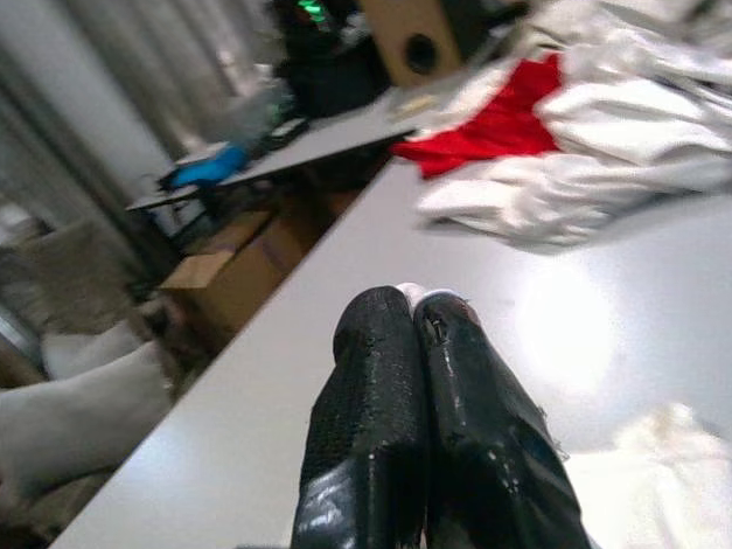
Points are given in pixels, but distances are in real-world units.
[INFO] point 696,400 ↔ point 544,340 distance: 5.1 inches
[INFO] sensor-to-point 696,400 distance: 12.9 inches
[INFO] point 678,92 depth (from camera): 20.6 inches
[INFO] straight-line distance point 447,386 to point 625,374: 14.2 inches
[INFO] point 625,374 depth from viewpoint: 14.4 inches
